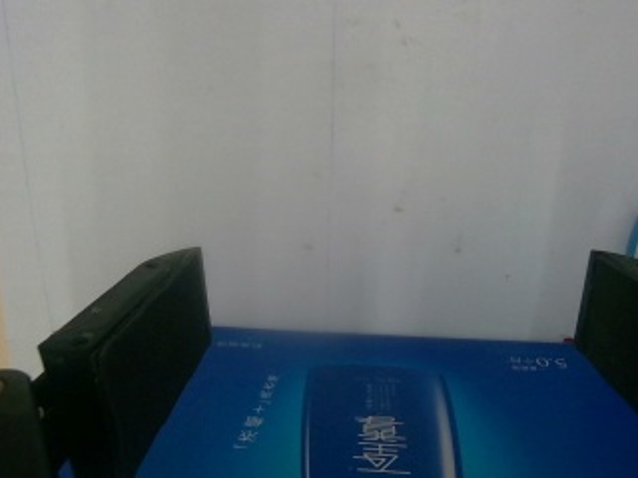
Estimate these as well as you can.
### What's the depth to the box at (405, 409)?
~200 millimeters

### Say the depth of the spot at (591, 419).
~192 millimeters

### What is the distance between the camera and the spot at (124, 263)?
~283 millimeters

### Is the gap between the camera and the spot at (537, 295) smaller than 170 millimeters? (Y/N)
N

